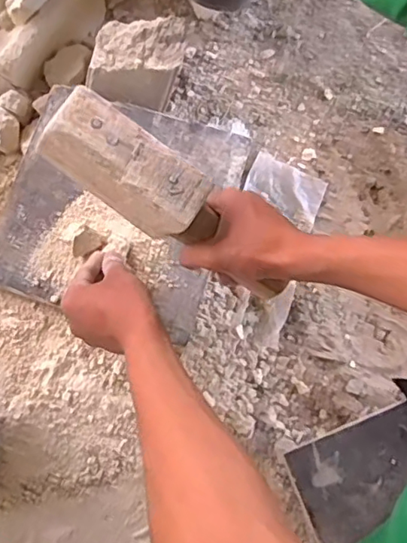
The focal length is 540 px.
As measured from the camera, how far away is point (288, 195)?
67.6 centimetres

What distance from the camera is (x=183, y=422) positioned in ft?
1.180

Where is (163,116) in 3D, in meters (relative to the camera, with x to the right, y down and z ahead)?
(-0.046, -0.180, 0.611)

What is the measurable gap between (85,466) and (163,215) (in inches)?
11.63

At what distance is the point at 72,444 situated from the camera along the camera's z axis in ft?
1.864

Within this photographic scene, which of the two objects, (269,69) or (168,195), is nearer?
(168,195)

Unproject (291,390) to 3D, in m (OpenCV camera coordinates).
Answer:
(0.100, 0.135, 0.648)

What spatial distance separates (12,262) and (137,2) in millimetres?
416

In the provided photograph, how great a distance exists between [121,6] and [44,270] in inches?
15.61

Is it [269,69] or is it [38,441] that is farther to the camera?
[269,69]

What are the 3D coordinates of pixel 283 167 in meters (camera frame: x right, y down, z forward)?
(0.101, -0.133, 0.681)

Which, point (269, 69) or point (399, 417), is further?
point (269, 69)

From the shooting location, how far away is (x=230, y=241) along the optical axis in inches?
17.90

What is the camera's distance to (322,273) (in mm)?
437

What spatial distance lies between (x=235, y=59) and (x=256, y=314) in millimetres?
347

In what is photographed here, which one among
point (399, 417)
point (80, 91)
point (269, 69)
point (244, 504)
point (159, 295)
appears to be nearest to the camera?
point (244, 504)

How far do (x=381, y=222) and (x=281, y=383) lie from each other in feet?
0.761

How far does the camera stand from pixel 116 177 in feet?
1.379

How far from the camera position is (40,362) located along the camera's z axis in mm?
571

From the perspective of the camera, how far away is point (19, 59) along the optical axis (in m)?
0.616

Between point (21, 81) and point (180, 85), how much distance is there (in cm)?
20.6

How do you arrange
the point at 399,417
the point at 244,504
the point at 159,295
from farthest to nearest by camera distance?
the point at 159,295 > the point at 399,417 > the point at 244,504

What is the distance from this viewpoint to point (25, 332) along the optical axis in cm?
57.7
